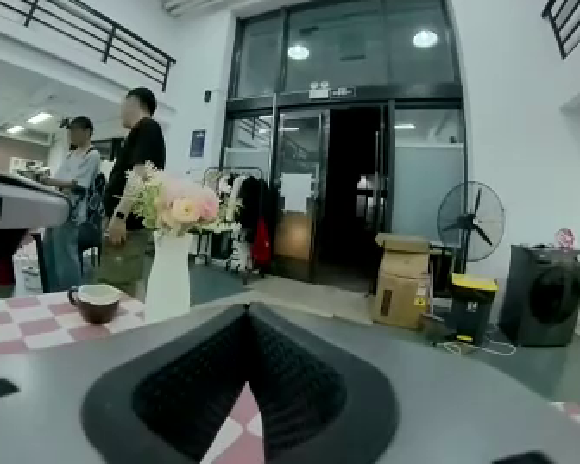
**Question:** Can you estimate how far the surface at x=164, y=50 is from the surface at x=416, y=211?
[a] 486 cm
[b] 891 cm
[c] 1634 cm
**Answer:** a

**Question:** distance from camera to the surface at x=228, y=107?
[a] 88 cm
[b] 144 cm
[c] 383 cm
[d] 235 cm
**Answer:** c

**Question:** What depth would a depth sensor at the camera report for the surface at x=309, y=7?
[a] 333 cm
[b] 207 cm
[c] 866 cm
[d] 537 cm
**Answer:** a

